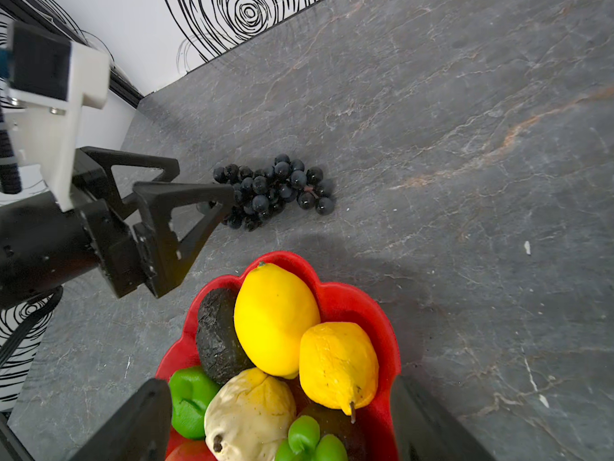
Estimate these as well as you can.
* **viewer distance to point 77,356 (millimeters):** 479
* **point 224,205 z distance from camera (millimeters):** 226
* **point 196,443 depth (from camera) (millimeters):** 255
* **d(point 545,440, point 312,438) (millimeters):** 134
* **closer to viewer point 484,254 vs point 545,440:** point 545,440
